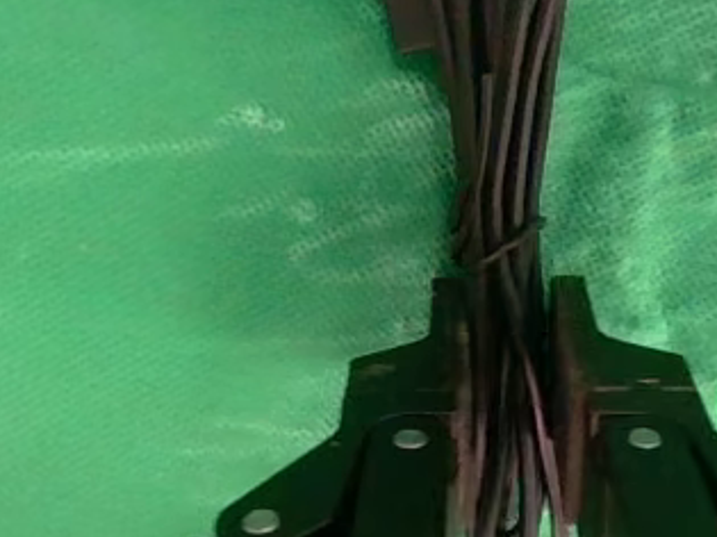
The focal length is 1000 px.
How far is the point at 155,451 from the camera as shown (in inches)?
6.39

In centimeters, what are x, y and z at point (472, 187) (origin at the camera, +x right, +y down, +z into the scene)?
(1.7, -1.2, 14.5)

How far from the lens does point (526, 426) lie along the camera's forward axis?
0.482ft

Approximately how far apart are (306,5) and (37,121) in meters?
0.042

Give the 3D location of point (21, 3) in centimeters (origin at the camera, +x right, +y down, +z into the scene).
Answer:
(-4.6, -3.7, 14.4)

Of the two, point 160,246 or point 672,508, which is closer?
point 672,508

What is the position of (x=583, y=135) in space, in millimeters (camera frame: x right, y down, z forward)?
(35, -20, 150)

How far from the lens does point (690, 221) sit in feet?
0.504

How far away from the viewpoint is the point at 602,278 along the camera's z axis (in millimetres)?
156

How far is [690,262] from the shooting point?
15.5cm

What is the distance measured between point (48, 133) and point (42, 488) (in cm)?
5.7

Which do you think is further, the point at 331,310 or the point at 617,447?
the point at 331,310

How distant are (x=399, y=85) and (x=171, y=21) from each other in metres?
0.033

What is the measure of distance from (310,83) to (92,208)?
3.7cm

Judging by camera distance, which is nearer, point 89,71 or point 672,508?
point 672,508

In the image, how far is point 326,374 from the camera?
0.523ft

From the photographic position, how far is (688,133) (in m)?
0.150

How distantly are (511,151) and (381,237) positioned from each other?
2.5 centimetres

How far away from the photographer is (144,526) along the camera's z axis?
166 millimetres

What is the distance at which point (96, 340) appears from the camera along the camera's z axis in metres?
0.157
